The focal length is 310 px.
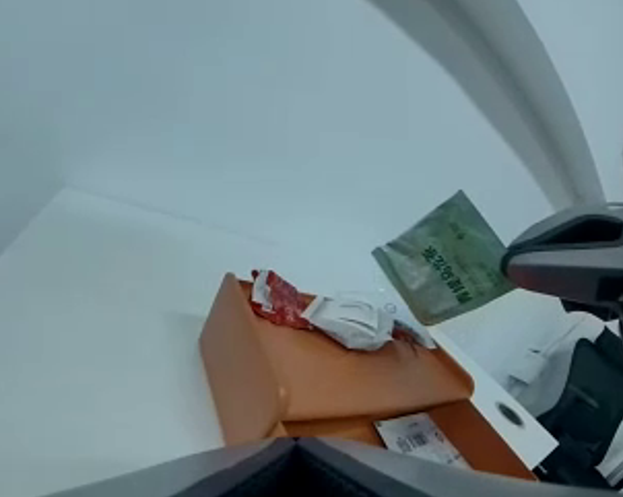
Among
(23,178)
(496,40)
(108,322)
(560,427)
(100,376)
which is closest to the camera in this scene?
(100,376)

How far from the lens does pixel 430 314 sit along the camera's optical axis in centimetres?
22.4

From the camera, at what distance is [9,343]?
162mm

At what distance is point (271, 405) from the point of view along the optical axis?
0.160 m

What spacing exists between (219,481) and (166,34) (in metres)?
0.619

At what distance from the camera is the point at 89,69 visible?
41.9 centimetres

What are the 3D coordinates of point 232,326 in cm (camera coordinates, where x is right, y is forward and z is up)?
(-6.0, 22.5, -5.9)

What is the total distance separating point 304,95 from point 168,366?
55.7 cm

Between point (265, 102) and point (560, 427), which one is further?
point (560, 427)

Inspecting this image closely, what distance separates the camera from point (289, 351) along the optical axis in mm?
216

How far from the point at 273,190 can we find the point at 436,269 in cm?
49.0

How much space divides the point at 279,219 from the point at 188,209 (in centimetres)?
19.9

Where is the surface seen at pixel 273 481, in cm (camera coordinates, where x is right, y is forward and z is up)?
(-1.1, 8.0, -7.2)

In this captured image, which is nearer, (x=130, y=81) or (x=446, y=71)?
(x=130, y=81)

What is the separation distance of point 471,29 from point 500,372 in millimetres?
1795

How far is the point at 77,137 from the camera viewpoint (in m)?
0.452

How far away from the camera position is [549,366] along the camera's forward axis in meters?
1.734

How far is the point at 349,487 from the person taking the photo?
70 millimetres

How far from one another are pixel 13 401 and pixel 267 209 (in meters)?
0.574

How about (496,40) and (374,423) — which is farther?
(496,40)

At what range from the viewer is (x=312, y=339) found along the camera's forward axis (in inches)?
9.73

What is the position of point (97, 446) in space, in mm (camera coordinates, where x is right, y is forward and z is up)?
(-129, 140, -117)

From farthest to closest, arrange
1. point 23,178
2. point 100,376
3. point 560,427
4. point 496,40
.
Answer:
point 560,427 → point 496,40 → point 23,178 → point 100,376
